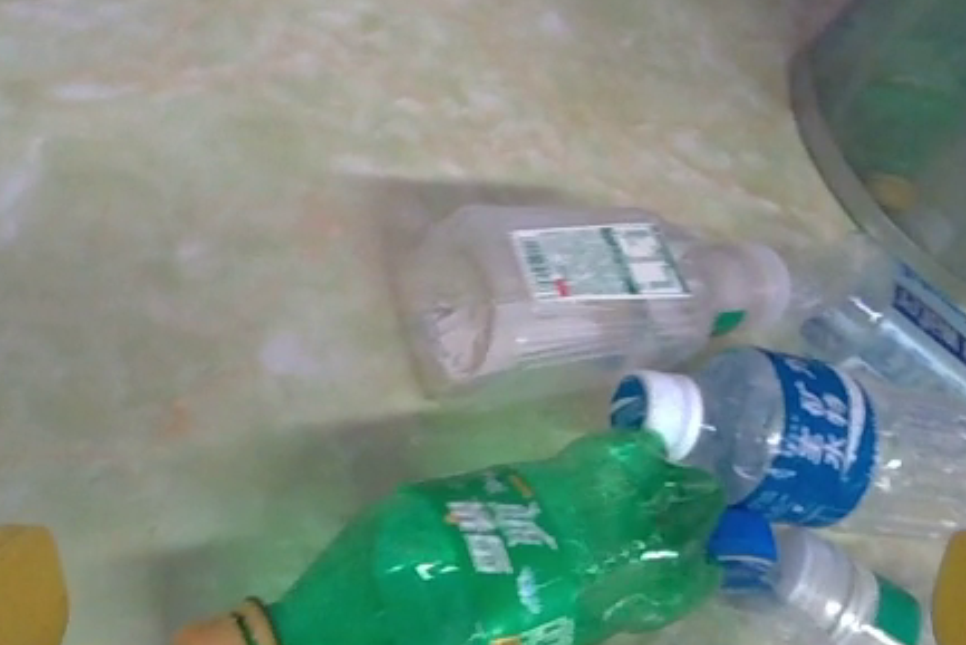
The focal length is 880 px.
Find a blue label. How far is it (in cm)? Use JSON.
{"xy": [815, 480], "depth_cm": 30.5}
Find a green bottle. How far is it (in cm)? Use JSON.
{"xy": [465, 592], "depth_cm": 21.8}
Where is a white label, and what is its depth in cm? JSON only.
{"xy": [607, 262], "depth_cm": 29.7}
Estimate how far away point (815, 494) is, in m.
0.31
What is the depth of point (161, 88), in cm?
31.9
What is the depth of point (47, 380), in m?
0.25
